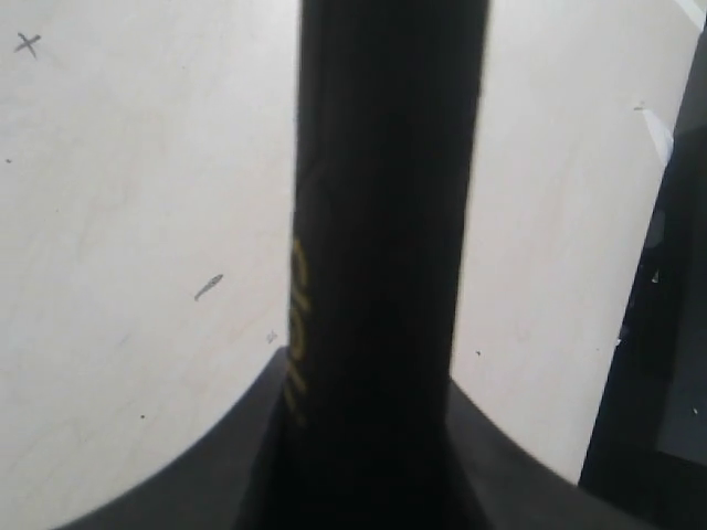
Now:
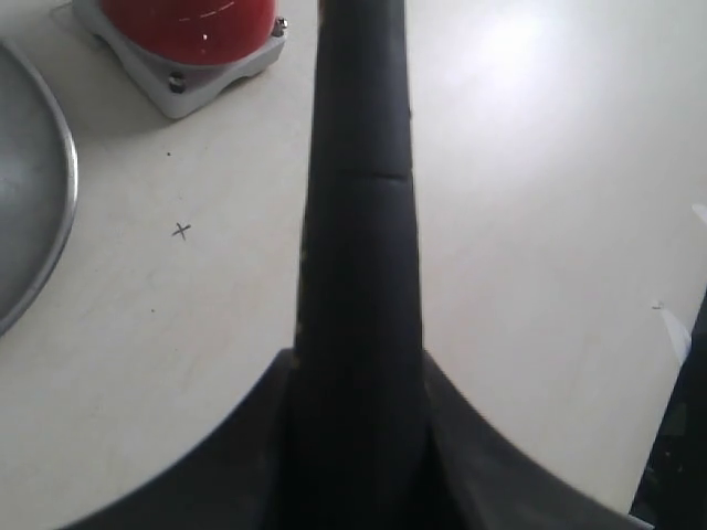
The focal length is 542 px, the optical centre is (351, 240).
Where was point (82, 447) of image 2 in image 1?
out of view
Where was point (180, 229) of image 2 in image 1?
[26, 41]
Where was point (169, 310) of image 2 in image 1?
[33, 158]
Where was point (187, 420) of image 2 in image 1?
[90, 299]
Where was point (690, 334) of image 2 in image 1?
[672, 134]
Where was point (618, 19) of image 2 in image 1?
out of view
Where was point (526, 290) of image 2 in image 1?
[499, 99]
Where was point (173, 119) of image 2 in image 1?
out of view
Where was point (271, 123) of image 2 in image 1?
out of view
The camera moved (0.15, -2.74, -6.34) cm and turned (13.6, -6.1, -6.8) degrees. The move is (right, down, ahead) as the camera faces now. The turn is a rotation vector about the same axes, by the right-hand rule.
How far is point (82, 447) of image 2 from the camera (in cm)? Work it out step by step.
In image 1: out of view, so can't triangulate
Estimated depth ≈ 23.3 cm
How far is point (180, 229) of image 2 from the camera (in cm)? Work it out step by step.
In image 1: (26, 41)
Lens distortion: small
With the camera's turn undone = (26, 41) rotated by (-13.6, 6.1, 6.8) degrees = (132, 155)
Parallax in y = 155 − 229 = -74 px
Pixels from centre = 155 − 240 = -85 px
Depth = (focal length × move down − pixels from centre × move ahead) / parallax = (542 × (-2.74) − (-85) × (-6.34)) / (-74) = (-1485.08 − 538.9) / (-74) = -2023.98 / (-74) = 27.4 cm
